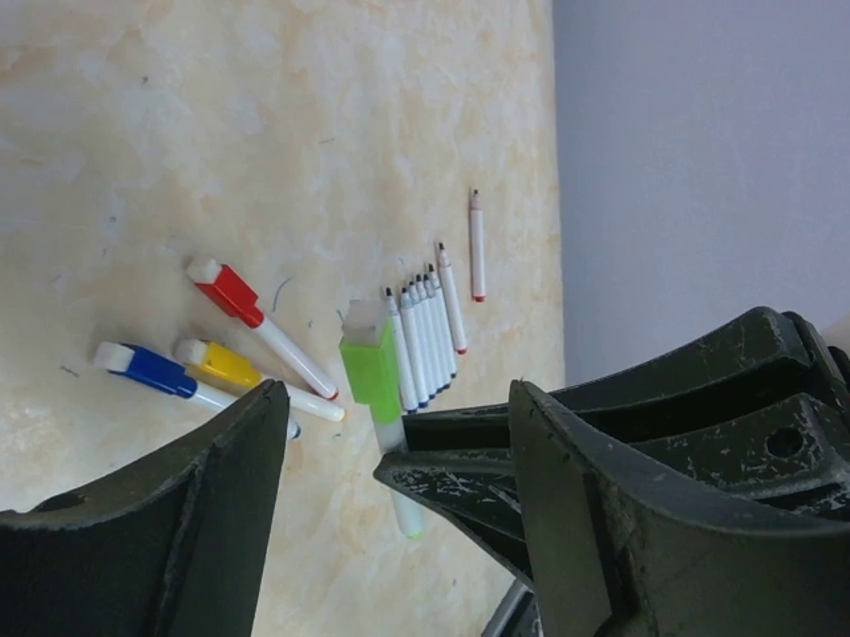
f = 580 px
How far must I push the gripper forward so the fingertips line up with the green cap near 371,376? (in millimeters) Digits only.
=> 8
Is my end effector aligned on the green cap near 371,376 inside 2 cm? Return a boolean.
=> true
